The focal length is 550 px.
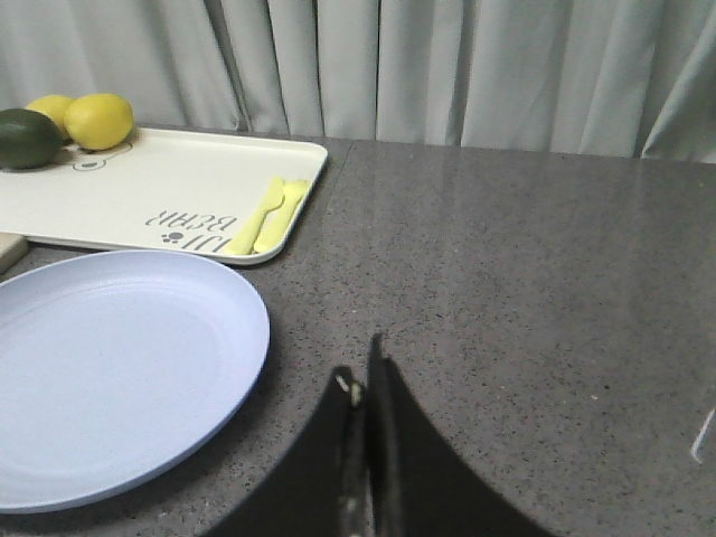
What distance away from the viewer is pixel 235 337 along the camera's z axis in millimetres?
396

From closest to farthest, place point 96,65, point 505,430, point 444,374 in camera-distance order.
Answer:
point 505,430
point 444,374
point 96,65

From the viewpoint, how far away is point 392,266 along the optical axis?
0.491 meters

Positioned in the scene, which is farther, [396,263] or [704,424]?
[396,263]

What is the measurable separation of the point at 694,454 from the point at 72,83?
2.704ft

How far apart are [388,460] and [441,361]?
0.323 metres

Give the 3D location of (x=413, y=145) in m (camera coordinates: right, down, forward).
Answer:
(0.077, -0.144, 0.722)

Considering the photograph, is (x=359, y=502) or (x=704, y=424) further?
(x=704, y=424)

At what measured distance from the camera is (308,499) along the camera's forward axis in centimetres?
6.9

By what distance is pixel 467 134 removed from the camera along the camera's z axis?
28.31 inches

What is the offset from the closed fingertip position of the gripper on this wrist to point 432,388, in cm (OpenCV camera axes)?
(4.9, 5.8, 25.5)

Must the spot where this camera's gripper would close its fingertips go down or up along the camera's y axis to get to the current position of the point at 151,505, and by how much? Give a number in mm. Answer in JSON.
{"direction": "down", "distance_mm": 104}

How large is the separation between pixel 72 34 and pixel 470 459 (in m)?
0.727

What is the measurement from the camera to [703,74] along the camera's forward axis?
25.18 inches

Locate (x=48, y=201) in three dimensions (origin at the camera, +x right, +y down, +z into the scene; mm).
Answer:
(-315, -55, 572)

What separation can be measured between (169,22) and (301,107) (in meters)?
0.193

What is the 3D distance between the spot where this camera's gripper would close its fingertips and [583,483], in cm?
25.5

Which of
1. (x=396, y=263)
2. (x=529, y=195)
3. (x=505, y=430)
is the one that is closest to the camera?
(x=505, y=430)

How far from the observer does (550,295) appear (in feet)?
1.504

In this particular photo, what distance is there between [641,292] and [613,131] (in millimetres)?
299

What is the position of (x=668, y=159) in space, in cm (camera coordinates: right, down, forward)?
(39.3, -12.0, 69.5)

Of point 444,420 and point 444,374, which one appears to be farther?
point 444,374

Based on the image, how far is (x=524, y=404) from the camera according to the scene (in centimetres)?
36.2

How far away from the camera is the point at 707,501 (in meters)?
0.306

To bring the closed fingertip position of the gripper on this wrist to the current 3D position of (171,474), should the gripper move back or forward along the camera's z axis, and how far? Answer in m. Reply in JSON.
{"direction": "forward", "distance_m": 0.201}

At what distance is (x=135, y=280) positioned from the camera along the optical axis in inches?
17.50

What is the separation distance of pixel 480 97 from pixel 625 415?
447 mm
